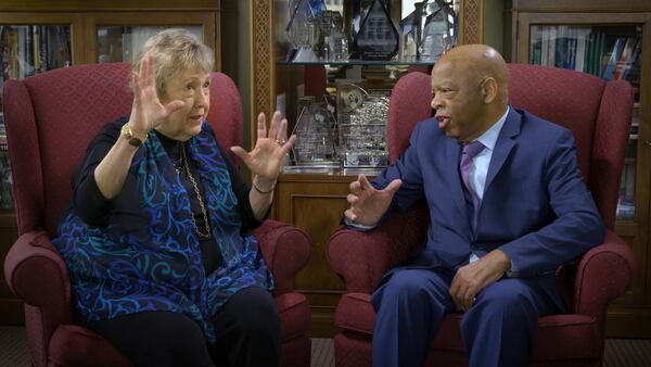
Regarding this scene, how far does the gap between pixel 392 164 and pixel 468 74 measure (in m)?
0.41

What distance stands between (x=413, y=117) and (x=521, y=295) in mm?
767

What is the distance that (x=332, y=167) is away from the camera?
3664mm

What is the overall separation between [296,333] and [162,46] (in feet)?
2.76

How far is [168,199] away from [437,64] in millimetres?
837

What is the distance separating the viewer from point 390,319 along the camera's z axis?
252 cm

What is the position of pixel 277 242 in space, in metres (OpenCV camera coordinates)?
(-0.13, 0.16, 2.70)

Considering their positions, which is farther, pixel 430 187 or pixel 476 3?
pixel 476 3

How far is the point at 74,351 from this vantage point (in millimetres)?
2391

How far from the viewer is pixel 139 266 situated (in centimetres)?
247

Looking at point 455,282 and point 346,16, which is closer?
point 455,282

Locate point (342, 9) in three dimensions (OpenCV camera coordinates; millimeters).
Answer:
(65, -671, 3770)

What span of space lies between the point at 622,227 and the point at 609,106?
86 cm

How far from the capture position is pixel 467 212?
275 cm

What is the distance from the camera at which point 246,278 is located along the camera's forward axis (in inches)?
101

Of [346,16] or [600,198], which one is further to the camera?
[346,16]

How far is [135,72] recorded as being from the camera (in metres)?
2.50

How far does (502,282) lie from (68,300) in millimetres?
1101

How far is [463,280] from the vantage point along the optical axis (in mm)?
2539

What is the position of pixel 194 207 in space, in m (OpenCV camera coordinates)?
(-0.35, 0.07, 2.62)

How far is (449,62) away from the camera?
2709 mm
